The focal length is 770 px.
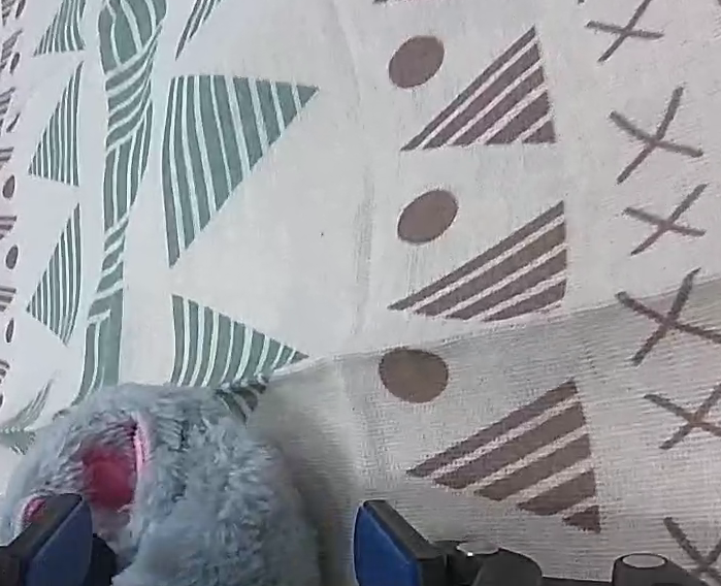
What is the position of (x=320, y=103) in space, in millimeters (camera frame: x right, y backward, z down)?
(-11, -220, -55)

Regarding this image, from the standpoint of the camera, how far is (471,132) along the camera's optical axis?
18.3 centimetres

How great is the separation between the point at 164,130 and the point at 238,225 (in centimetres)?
6.4

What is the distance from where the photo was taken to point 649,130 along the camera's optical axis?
14.8 centimetres

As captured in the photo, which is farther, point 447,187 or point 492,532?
point 447,187

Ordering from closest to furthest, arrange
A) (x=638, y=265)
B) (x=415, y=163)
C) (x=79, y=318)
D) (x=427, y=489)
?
(x=638, y=265)
(x=427, y=489)
(x=415, y=163)
(x=79, y=318)

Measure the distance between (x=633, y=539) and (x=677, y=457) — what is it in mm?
18

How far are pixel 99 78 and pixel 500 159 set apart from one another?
251 mm

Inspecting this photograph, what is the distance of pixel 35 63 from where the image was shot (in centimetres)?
42.7

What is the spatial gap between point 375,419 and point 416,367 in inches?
0.72

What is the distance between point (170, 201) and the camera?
0.259 meters

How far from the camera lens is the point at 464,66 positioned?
0.188 metres

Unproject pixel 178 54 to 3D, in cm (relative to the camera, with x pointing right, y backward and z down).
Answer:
(-6.6, -27.7, -9.1)

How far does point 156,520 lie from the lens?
139 millimetres

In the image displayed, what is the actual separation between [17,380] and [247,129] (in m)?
0.242

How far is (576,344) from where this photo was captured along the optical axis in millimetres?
146

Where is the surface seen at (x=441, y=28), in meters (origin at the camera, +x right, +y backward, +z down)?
(0.023, -0.194, -0.069)

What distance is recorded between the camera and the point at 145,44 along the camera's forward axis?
317 millimetres

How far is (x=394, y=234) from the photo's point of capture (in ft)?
0.637

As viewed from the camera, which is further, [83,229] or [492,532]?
[83,229]

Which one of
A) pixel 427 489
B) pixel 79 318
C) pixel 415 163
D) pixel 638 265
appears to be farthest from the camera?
pixel 79 318

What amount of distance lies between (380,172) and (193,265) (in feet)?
0.258

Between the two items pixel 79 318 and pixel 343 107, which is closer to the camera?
pixel 343 107
